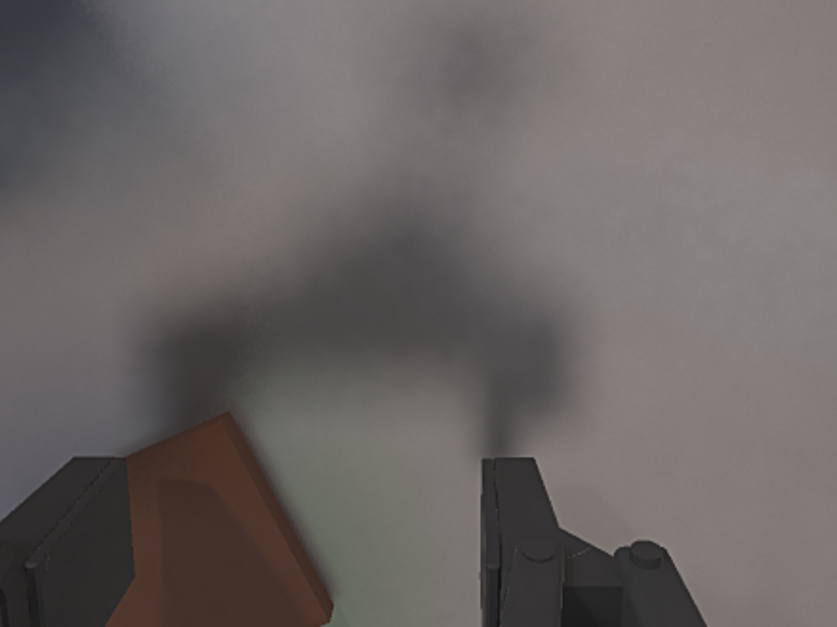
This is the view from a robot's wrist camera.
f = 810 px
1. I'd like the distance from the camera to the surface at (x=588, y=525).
About 168 mm from the camera.
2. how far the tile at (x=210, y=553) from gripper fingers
It measures 32 mm.
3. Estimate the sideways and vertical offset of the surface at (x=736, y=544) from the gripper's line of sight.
You'd go 85 mm to the right and 19 mm down.
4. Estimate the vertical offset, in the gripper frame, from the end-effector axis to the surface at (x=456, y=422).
Moving 8 mm up aligns it.
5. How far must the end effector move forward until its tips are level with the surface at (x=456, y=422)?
Roughly 20 mm.
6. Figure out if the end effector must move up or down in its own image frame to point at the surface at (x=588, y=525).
Move down in the image.
